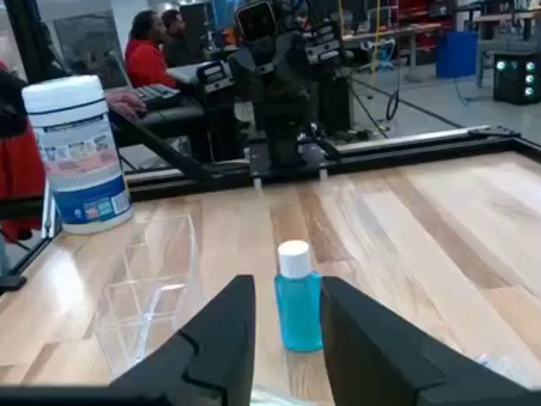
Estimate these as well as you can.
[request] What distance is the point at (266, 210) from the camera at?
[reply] Roughly 65.1 centimetres from the viewpoint.
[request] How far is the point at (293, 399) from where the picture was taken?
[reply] The depth is 31.5 centimetres.
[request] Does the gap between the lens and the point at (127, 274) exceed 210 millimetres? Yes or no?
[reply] Yes.
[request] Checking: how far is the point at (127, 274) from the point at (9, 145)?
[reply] About 138.9 centimetres.
